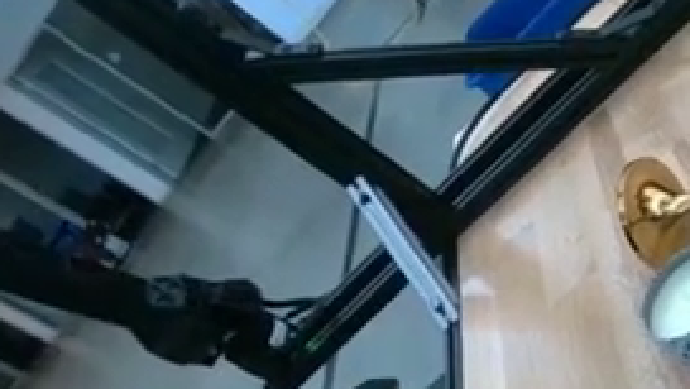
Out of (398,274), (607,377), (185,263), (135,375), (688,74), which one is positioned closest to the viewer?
(607,377)

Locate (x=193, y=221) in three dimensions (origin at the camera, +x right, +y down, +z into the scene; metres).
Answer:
(-0.939, 0.185, 5.561)

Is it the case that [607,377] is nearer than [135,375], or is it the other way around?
[607,377]

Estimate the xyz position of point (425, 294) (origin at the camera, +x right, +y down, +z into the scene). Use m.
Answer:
(0.068, 0.082, 0.672)

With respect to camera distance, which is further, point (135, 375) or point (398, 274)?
point (135, 375)

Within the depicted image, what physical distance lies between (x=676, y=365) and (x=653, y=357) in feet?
0.067

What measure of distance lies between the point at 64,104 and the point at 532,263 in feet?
17.265

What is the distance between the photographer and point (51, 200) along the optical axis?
5.544 m

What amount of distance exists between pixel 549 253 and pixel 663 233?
0.517 feet

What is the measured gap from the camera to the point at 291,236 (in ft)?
14.000

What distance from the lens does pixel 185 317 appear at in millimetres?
822

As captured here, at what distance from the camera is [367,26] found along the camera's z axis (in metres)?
4.973

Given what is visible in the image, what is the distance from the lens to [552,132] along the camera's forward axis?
0.682 m

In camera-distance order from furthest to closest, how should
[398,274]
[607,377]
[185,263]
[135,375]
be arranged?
1. [185,263]
2. [135,375]
3. [398,274]
4. [607,377]

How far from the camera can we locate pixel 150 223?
5.870 m

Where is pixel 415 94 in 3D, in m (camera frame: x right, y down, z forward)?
(0.337, -0.453, 3.812)

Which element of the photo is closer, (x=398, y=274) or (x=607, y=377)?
(x=607, y=377)

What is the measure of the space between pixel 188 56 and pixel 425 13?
3.958 meters

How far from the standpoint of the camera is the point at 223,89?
26.87 inches

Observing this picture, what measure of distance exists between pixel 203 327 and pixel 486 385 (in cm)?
35.4

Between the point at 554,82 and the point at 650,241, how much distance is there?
29.6 cm

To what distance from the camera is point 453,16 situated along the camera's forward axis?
154.97 inches

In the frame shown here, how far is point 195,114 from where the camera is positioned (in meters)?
5.684
